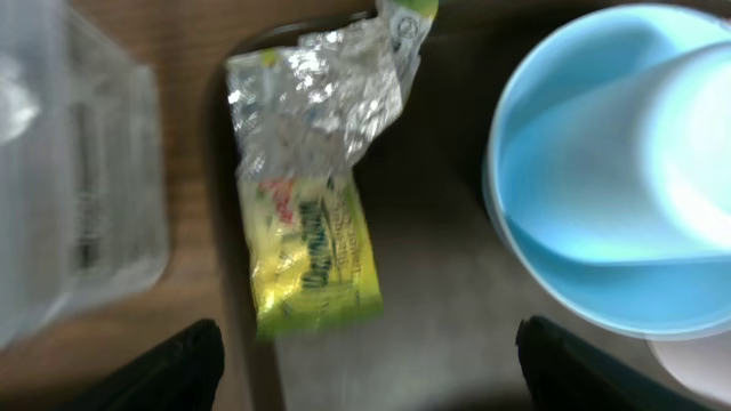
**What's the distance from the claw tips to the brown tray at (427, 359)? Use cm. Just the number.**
9.5

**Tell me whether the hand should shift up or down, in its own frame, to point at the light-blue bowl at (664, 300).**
down

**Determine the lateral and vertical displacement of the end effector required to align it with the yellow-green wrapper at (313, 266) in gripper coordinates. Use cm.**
2.4 left and 2.6 down

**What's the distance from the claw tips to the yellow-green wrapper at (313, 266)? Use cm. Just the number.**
7.7

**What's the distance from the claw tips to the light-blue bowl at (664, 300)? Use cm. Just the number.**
12.2

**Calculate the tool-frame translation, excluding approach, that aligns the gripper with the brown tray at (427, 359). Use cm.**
2.9 right and 7.1 down

